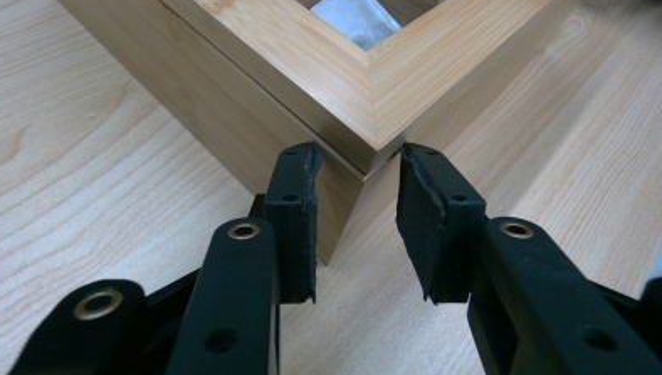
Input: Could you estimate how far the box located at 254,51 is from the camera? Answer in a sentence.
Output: Its depth is about 0.090m.
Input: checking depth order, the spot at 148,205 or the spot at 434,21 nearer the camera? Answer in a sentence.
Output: I'd say the spot at 434,21.
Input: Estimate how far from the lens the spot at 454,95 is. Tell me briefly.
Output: Roughly 0.104m from the viewpoint.
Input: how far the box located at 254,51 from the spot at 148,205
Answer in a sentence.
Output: The distance is about 0.102m.
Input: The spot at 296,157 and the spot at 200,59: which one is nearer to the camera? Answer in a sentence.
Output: The spot at 296,157 is nearer the lens.
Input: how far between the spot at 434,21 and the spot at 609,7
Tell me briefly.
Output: Best guess: 0.307m.
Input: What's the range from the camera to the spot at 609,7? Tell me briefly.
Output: Approximately 0.305m.
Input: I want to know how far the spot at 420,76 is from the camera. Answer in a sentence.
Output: The camera is 0.094m from the spot at 420,76.
